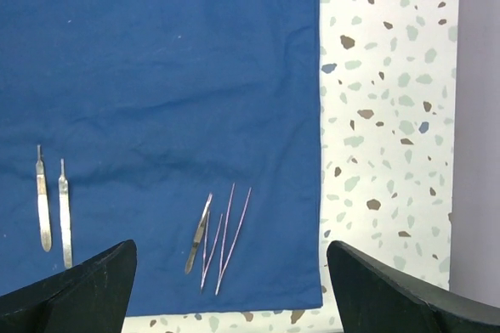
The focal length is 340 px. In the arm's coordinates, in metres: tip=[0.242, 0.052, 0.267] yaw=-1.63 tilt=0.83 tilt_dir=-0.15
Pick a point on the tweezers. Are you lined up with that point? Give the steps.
Tweezers: pixel (198, 235)
Where the gripper would land, going straight down: (214, 214)
Error right in the image ≈ -0.019 m
Error up in the image ≈ -0.024 m
Image right, in the arm's axes = (cos(yaw), sin(yaw)) = (cos(-1.63), sin(-1.63)) = (-0.059, -0.998)
Image up, in the arm's axes = (-sin(yaw), cos(yaw)) = (0.998, -0.059)
Move = error right * image right + error up * image up = -0.019 * (-0.059, -0.998) + (-0.024) * (0.998, -0.059) = (-0.023, 0.020) m
New position = tip + move = (0.242, 0.052) + (-0.023, 0.020) = (0.219, 0.072) m
Distance to move = sqrt((-0.023)^2 + 0.020^2) = 0.030 m
Lined up (within 0.02 m)? 0.030 >= 0.02, so no
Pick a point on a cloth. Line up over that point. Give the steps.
Cloth: pixel (168, 101)
Where the gripper would land, going straight down: (214, 214)
Error right in the image ≈ -0.052 m
Error up in the image ≈ 0.129 m
Image right, in the arm's axes = (cos(yaw), sin(yaw)) = (cos(-1.63), sin(-1.63)) = (-0.059, -0.998)
Image up, in the arm's axes = (-sin(yaw), cos(yaw)) = (0.998, -0.059)
Move = error right * image right + error up * image up = -0.052 * (-0.059, -0.998) + 0.129 * (0.998, -0.059) = (0.132, 0.044) m
New position = tip + move = (0.242, 0.052) + (0.132, 0.044) = (0.374, 0.096) m
Distance to move = sqrt(0.132^2 + 0.044^2) = 0.139 m
Lined up already (within 0.02 m)? 0.139 >= 0.02, so no
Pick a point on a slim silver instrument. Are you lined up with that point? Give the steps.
Slim silver instrument: pixel (39, 166)
Where the gripper would land, going straight down: (214, 214)
Error right in the image ≈ -0.194 m
Error up in the image ≈ 0.056 m
Image right, in the arm's axes = (cos(yaw), sin(yaw)) = (cos(-1.63), sin(-1.63)) = (-0.059, -0.998)
Image up, in the arm's axes = (-sin(yaw), cos(yaw)) = (0.998, -0.059)
Move = error right * image right + error up * image up = -0.194 * (-0.059, -0.998) + 0.056 * (0.998, -0.059) = (0.067, 0.190) m
New position = tip + move = (0.242, 0.052) + (0.067, 0.190) = (0.309, 0.242) m
Distance to move = sqrt(0.067^2 + 0.190^2) = 0.201 m
Lined up (within 0.02 m)? 0.201 >= 0.02, so no
